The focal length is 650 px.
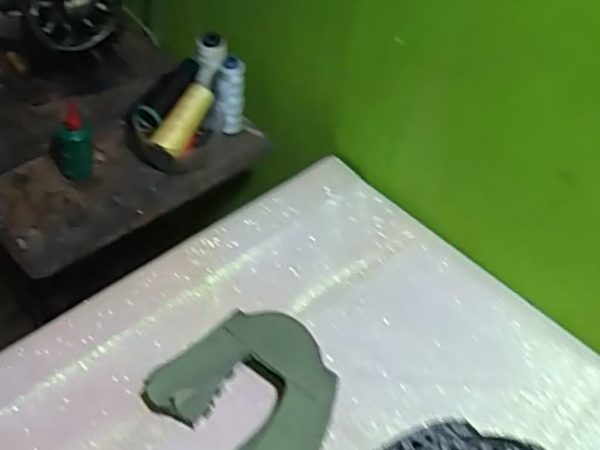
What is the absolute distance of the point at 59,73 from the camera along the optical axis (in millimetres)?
886

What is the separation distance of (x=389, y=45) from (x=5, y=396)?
1.901ft

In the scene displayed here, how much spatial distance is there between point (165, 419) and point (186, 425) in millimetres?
21

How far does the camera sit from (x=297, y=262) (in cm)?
77.4

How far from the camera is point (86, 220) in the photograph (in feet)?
2.560

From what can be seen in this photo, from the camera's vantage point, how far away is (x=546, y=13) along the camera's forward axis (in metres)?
0.614

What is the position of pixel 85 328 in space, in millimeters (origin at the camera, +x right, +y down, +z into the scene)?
(-224, 108, 656)

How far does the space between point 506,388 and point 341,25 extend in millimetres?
491

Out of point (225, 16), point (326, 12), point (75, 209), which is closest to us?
point (75, 209)

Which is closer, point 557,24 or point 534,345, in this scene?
point 557,24

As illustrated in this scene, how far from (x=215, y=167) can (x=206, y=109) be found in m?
0.080

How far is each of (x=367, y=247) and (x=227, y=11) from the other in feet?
1.477

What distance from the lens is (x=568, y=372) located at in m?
0.723

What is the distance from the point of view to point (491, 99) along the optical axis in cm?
70.1

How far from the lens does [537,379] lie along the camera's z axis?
710 millimetres

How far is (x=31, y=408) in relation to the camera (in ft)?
1.961

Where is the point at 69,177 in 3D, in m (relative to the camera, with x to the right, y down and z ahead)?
(-0.298, -0.061, 0.800)

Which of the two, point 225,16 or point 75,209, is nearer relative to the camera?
point 75,209

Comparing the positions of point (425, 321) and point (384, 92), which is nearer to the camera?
point (425, 321)

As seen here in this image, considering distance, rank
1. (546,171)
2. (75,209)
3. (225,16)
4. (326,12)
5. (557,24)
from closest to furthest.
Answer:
(557,24), (546,171), (75,209), (326,12), (225,16)

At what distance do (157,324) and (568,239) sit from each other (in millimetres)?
447

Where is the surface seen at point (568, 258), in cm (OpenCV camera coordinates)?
(28.5, 3.4, 74.3)

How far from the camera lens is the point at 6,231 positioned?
2.408 ft
